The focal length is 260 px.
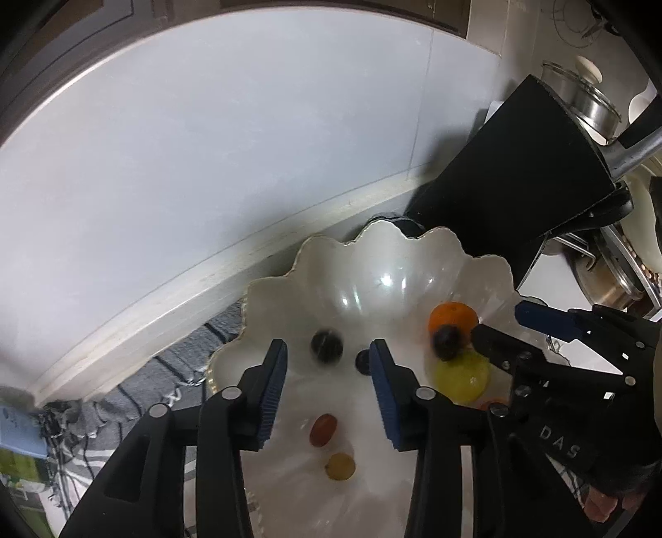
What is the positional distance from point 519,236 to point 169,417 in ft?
0.874

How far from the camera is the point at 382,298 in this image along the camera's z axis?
22.9cm

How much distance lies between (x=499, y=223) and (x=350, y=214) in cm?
15.3

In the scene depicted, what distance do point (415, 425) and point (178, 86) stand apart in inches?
7.75

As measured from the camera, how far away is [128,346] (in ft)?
0.612

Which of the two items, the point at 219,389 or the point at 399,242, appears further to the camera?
the point at 399,242

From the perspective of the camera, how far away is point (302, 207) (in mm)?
236

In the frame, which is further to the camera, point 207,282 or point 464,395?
point 207,282

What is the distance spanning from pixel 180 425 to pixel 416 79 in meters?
0.304

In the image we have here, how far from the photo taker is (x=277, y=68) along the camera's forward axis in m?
0.121

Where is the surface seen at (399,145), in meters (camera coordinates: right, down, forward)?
(0.079, -0.150, 0.246)

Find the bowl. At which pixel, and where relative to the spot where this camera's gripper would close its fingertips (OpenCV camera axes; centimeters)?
(372, 243), offset (3.9, -6.7, 8.7)

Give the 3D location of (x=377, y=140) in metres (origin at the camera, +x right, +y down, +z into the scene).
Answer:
(0.049, -0.140, 0.222)

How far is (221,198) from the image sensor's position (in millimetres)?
176

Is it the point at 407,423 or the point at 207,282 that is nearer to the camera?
the point at 407,423

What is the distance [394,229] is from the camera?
8.61 inches

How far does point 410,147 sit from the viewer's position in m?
0.256

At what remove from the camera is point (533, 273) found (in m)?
0.275
